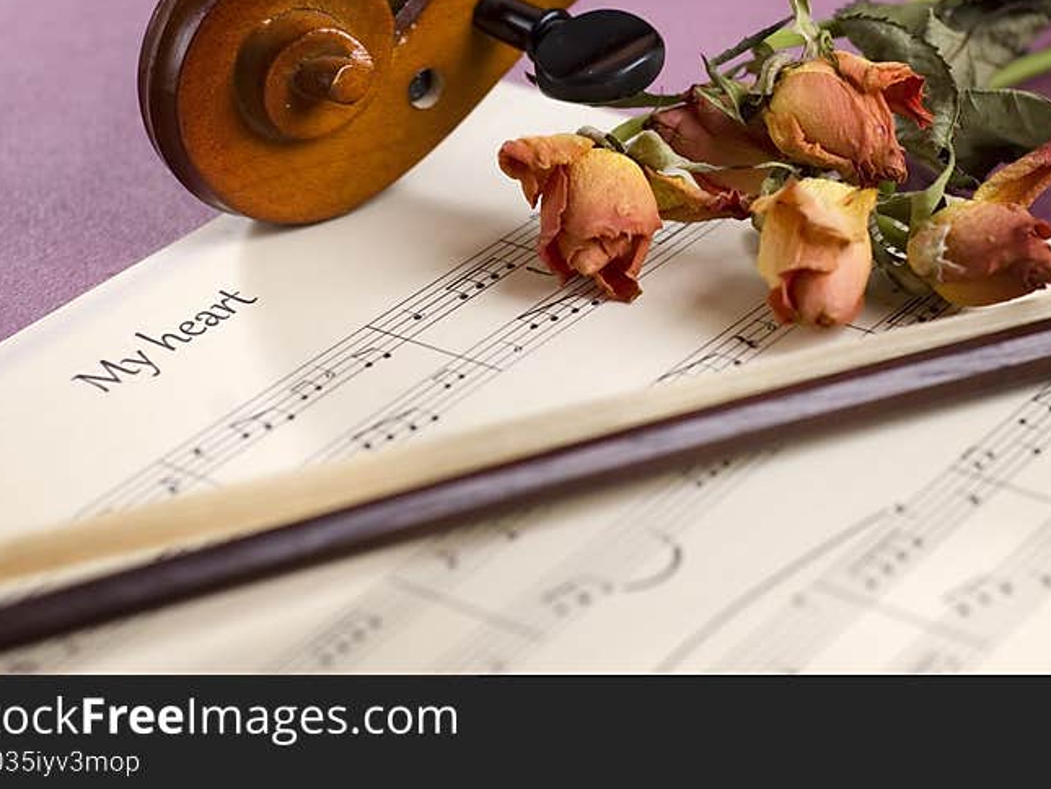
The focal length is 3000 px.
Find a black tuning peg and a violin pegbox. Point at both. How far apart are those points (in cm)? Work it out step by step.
Black tuning peg: pixel (576, 48), depth: about 45.2 cm
Violin pegbox: pixel (427, 51), depth: about 47.6 cm
Difference in the image plane: about 2.4 cm
Depth difference = 47.6 - 45.2 = 2.4 cm
Total distance = sqrt(difference in the image plane^2 + depth difference^2) = sqrt(2.4^2 + 2.4^2) = 3.4 cm
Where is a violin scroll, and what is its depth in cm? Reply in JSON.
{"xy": [263, 67], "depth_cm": 45.4}
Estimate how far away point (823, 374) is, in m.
0.426
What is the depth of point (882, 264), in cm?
45.9
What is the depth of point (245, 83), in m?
0.456
